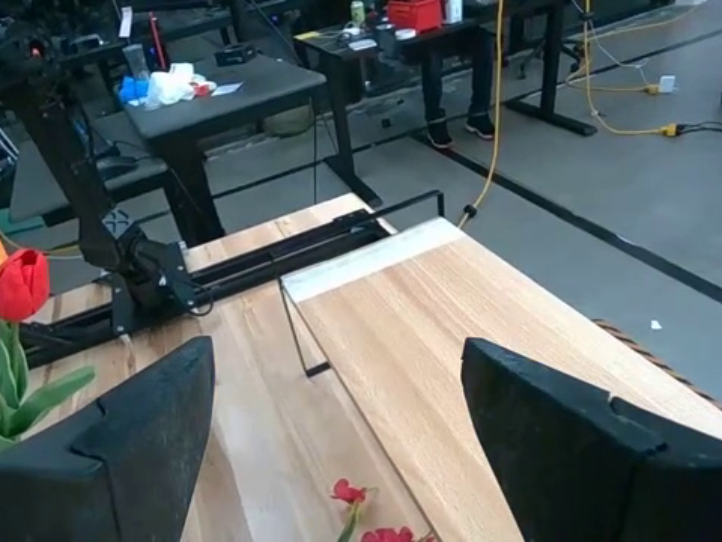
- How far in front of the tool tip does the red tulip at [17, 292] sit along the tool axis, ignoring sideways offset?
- 16.2 centimetres
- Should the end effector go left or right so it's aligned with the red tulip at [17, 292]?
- left
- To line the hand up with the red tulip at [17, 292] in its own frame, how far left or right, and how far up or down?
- 17.5 centimetres to the left / 5.4 centimetres down
